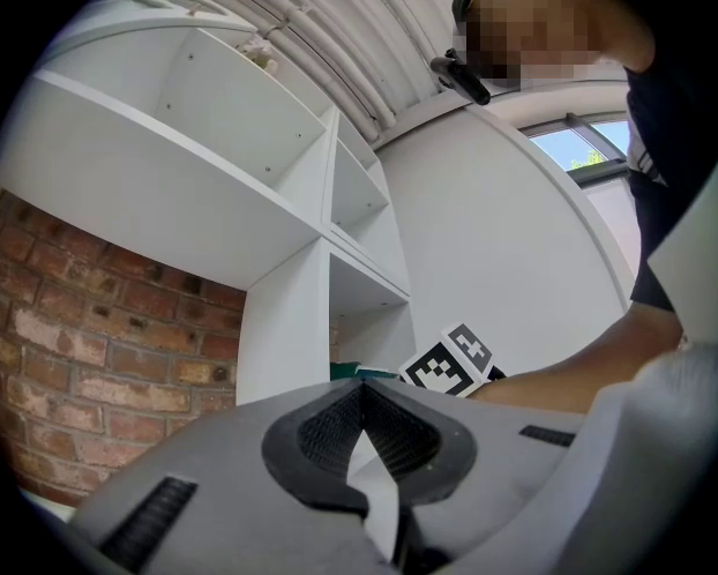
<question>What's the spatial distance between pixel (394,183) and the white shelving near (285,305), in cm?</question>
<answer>The distance from pixel (394,183) to the white shelving near (285,305) is 126.7 cm.</answer>
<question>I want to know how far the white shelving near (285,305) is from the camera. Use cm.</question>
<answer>Measured from the camera, the white shelving near (285,305) is 21.4 cm away.</answer>
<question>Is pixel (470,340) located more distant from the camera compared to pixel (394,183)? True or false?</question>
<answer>False</answer>
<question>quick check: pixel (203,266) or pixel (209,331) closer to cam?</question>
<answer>For pixel (203,266) versus pixel (209,331), closer to the camera is pixel (203,266).</answer>
